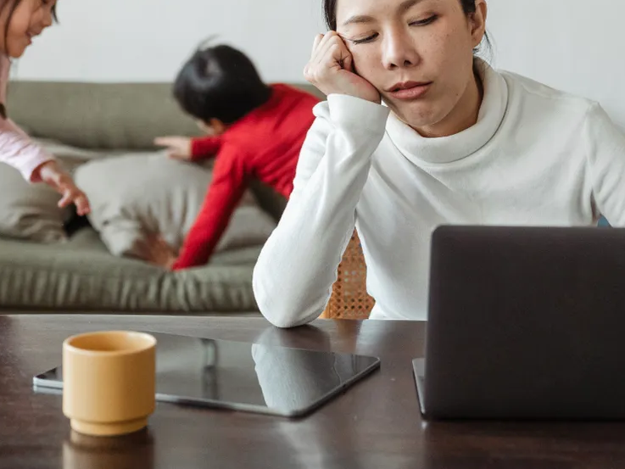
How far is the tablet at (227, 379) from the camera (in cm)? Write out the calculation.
Opposite edges: (34, 386), (378, 360)
True size ≈ 34.1 cm
Size in pixels = √((378 - 34)² + (386 - 360)²) = 345 px
Focal length ≈ 1060 px
Distance from the camera = focal length × true size / size in pixels = 1060 × 34.1 / 345 = 104.8 cm
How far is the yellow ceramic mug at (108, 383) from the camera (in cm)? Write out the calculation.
Opposite edges: (108, 330), (108, 436)
True size ≈ 8.8 cm
Size in pixels = 436 - 330 = 106 px
Distance from the camera = focal length × true size / size in pixels = 1060 × 8.8 / 106 = 88.0 cm
